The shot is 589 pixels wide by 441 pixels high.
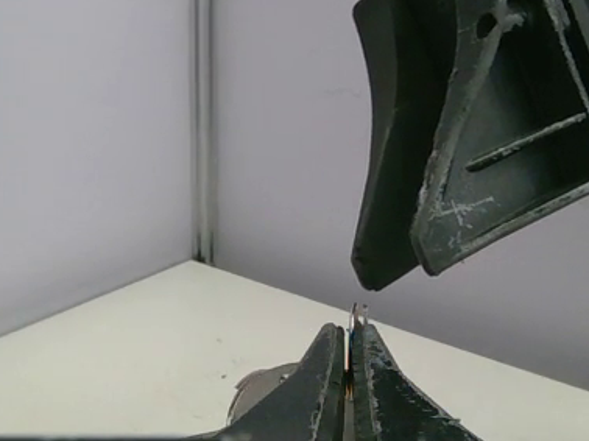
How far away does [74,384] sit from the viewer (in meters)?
0.649

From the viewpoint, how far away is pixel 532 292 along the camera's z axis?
0.738m

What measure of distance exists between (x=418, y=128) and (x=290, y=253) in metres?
0.729

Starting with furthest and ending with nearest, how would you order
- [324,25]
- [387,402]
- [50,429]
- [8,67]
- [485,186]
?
[324,25]
[8,67]
[50,429]
[485,186]
[387,402]

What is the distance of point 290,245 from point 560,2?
75.3cm

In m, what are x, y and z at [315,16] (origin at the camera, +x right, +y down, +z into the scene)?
(0.029, -0.267, 0.823)

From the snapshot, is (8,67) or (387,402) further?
(8,67)

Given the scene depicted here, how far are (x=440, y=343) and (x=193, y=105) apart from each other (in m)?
0.510

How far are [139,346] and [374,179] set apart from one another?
580mm

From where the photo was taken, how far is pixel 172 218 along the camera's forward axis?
0.966 m

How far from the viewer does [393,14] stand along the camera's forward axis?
233 mm

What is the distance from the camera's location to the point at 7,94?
718 mm

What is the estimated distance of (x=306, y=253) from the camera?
36.43 inches

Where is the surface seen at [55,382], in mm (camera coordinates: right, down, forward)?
(-249, 170, 651)

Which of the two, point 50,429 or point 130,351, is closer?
point 50,429

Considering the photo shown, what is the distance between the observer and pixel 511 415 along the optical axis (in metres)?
0.615

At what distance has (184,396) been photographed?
63.2cm

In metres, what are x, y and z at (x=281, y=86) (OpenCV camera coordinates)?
(-0.017, -0.187, 0.881)

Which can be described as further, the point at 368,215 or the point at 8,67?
the point at 8,67

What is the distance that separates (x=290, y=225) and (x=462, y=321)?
0.963 ft

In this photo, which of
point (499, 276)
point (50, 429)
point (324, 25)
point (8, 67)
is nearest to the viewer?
point (50, 429)

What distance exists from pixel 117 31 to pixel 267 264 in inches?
15.41

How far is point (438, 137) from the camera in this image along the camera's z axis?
0.184 metres
